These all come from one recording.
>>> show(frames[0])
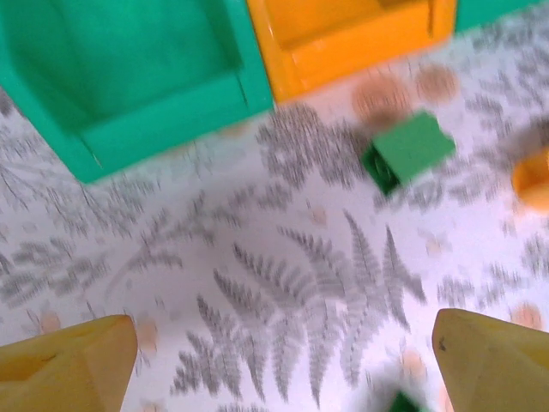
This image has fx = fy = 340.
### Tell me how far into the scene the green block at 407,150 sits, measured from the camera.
18.8 cm

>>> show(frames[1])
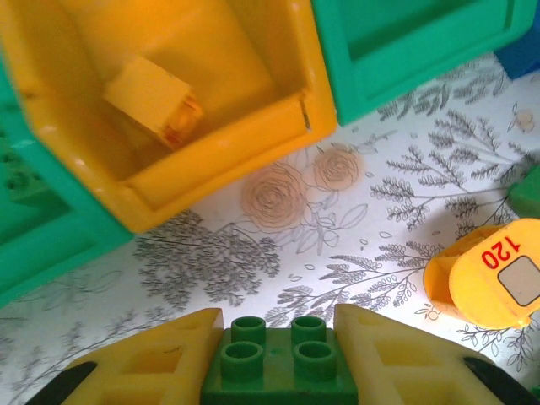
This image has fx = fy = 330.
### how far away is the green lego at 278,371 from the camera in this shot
7.3 cm

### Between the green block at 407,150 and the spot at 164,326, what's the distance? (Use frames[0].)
17.3 cm

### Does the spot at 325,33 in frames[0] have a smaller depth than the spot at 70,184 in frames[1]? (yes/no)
no

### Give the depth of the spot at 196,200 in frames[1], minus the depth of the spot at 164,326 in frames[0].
-2.6 cm

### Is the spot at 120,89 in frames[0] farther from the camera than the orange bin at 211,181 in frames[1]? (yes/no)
yes

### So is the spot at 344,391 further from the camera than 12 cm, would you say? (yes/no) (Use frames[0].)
yes

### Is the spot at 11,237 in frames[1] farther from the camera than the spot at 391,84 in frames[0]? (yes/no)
no

